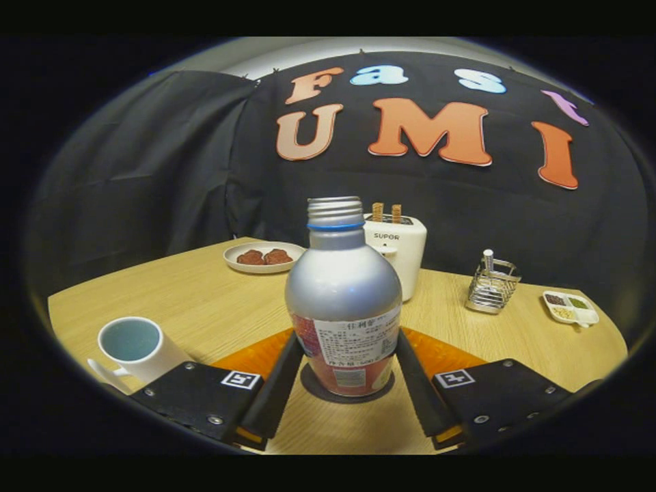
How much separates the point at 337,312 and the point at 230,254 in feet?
1.676

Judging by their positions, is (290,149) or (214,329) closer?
(214,329)

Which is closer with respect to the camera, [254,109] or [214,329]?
[214,329]

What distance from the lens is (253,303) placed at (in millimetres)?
365

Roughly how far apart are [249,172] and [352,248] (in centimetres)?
91.1

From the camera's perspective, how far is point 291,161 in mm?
783

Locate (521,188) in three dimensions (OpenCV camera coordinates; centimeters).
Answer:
(54.5, -20.1, 43.9)

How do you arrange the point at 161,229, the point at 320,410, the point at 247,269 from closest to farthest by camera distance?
the point at 320,410, the point at 247,269, the point at 161,229

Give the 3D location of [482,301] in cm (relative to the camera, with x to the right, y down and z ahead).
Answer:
(28.1, 11.5, 32.5)

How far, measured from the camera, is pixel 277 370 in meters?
0.089

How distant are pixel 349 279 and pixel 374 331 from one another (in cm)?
3.4

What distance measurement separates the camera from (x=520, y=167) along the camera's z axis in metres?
0.421

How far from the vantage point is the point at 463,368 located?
7.7 centimetres

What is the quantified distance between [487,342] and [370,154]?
0.645 metres

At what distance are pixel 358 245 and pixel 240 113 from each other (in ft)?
3.440

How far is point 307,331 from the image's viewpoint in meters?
0.106

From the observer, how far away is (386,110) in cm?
56.5

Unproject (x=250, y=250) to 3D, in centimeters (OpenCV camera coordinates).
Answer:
(-21.0, 1.2, 58.1)

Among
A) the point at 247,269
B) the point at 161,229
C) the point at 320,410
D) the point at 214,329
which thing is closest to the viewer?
the point at 320,410

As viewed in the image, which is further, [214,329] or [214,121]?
[214,121]

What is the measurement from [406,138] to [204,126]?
2.568 feet

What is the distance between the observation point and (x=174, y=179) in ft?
2.227

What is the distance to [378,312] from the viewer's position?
98mm
